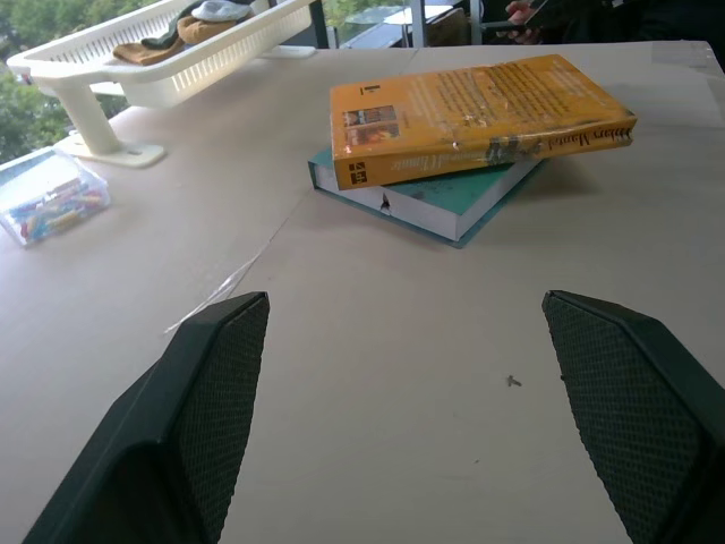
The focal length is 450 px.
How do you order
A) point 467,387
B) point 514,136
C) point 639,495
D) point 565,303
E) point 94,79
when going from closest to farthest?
point 639,495, point 565,303, point 467,387, point 514,136, point 94,79

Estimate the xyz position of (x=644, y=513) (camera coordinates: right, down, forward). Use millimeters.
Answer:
(43, 37, 68)

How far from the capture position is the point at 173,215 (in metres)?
0.405

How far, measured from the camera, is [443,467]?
199 millimetres

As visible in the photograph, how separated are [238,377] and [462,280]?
0.227m

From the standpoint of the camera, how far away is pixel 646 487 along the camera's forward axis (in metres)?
0.068

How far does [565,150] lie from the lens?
339 mm

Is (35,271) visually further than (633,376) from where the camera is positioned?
Yes

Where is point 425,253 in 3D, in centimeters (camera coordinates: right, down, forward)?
(4.4, -1.5, 31.7)

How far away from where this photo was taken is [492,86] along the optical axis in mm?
401

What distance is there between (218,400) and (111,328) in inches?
11.04

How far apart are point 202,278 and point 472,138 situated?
8.94 inches

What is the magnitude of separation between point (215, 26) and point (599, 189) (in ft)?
1.650

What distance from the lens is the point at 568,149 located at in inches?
13.31

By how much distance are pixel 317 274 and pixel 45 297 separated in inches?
8.45

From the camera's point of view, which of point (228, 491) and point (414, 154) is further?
point (414, 154)

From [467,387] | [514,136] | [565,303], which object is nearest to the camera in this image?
[565,303]

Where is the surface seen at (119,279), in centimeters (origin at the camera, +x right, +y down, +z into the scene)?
(-18.9, 0.4, 34.6)

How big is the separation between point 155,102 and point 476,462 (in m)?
0.479

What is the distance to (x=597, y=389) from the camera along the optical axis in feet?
0.269

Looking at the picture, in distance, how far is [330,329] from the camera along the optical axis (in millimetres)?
279

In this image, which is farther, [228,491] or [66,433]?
[66,433]

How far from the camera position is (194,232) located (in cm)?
38.0
